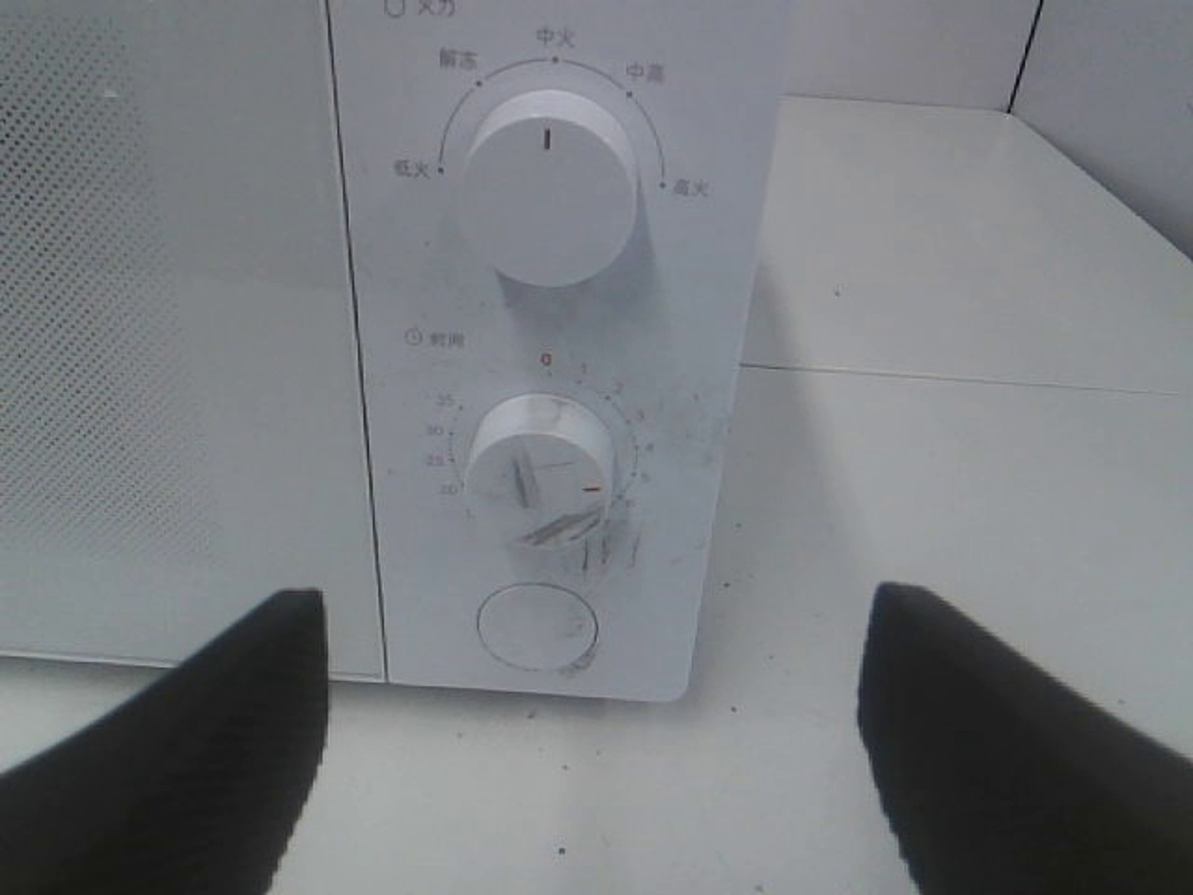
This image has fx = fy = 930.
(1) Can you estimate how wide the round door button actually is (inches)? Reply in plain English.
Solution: The round door button: about 1.4 inches.
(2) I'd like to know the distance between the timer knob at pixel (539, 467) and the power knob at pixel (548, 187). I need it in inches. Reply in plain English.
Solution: Looks like 2.8 inches.
